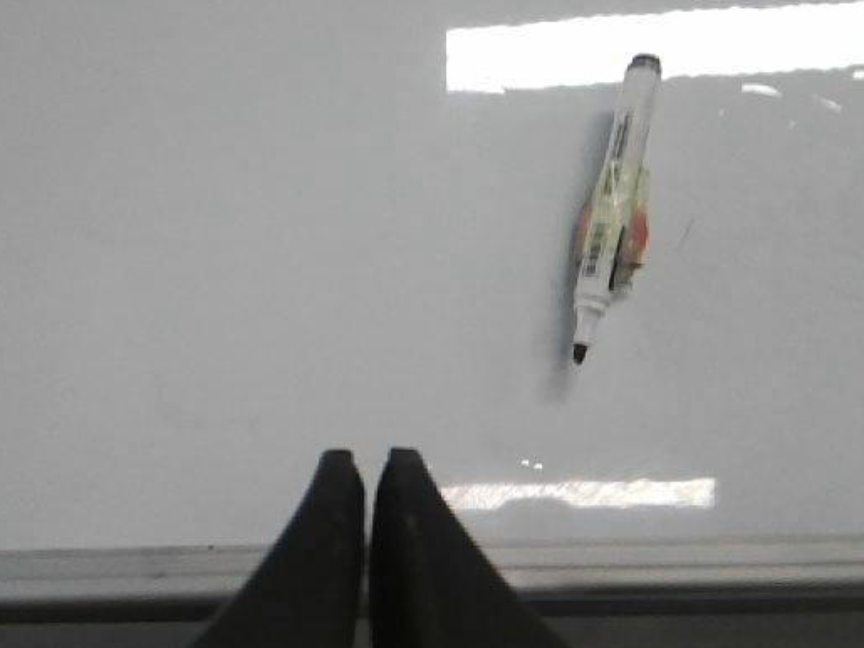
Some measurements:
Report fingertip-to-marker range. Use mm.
Looks like 248 mm.

